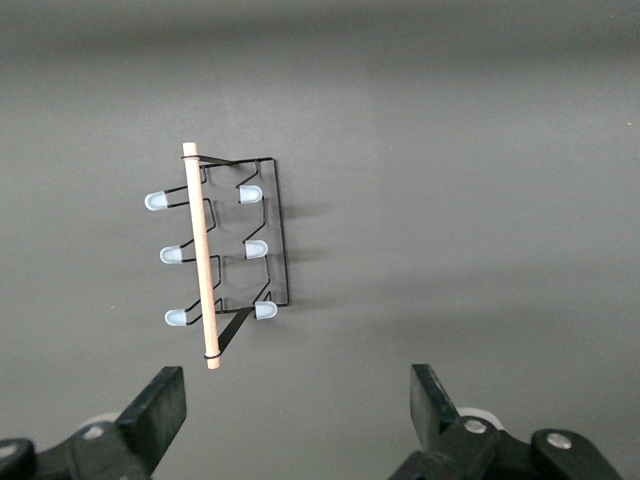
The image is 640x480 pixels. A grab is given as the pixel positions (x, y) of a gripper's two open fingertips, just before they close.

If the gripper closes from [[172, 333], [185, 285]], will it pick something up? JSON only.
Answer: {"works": true}

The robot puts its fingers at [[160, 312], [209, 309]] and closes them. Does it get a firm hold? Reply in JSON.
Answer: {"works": true}

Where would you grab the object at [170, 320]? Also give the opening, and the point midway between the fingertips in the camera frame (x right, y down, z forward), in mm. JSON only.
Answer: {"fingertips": [[174, 329], [200, 292]], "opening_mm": 61, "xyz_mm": [-171, 84, 487]}

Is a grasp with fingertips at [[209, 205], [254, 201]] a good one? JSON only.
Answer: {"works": false, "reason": "finger_hits_object"}

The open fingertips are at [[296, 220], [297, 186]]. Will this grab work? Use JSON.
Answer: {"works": false, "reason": "misses"}

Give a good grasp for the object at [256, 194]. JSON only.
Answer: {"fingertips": [[252, 177], [252, 211]]}

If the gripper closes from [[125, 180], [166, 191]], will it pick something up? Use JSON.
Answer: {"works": false, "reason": "finger_hits_object"}

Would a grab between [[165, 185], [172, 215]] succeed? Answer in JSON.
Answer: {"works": true}

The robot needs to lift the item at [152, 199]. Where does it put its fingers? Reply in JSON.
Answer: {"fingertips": [[162, 185], [173, 218]]}

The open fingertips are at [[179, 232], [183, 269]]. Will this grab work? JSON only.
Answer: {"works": true}

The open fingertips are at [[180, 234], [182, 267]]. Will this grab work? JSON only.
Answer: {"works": true}

